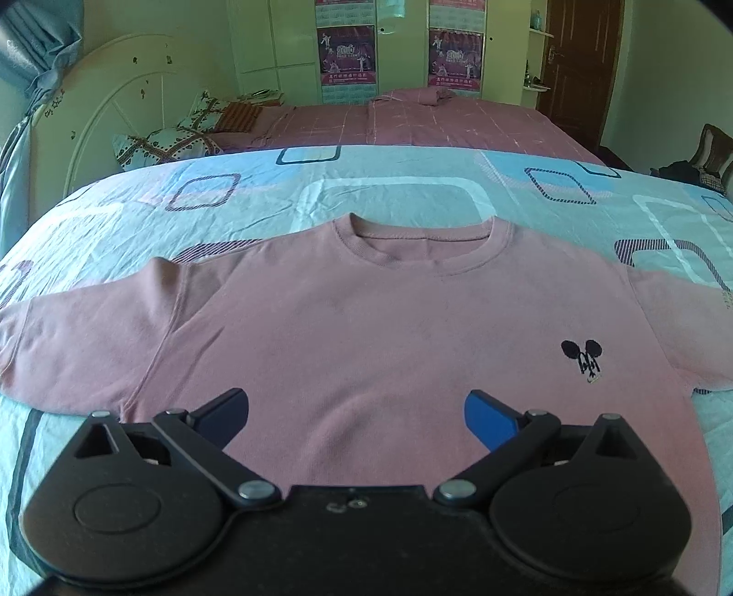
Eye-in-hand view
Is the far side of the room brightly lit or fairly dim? Fairly dim
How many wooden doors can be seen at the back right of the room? One
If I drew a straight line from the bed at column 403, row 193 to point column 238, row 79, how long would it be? The distance is about 2298 mm.
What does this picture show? A pink sweatshirt with a small black mouse-head design is spread out on a light blue patterned bed in front of a black gripper, with another bed covered in pink behind it.
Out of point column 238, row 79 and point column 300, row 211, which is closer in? Pretty sure it's point column 300, row 211.
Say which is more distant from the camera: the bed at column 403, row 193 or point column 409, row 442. the bed at column 403, row 193
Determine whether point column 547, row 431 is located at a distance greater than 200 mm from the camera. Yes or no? no
